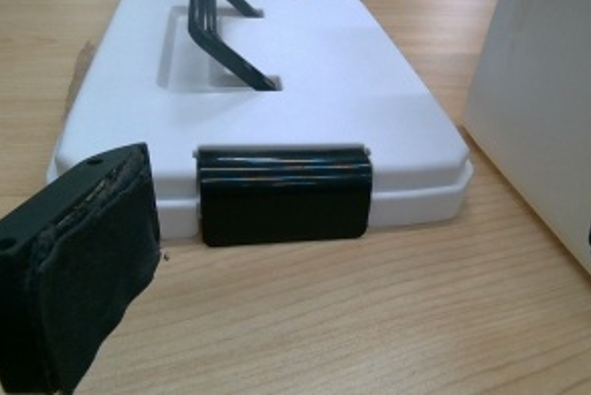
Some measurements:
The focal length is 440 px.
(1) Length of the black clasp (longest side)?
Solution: 7 cm
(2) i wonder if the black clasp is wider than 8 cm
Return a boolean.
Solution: false
